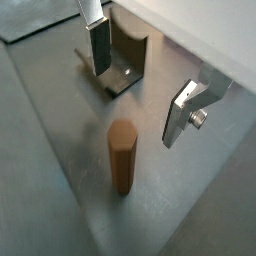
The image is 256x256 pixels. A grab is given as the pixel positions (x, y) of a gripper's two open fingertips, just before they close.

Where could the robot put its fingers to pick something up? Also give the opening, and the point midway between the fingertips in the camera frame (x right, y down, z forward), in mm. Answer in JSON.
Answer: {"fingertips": [[100, 154], [144, 153]], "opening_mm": 53, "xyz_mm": [-3, 23, 187]}

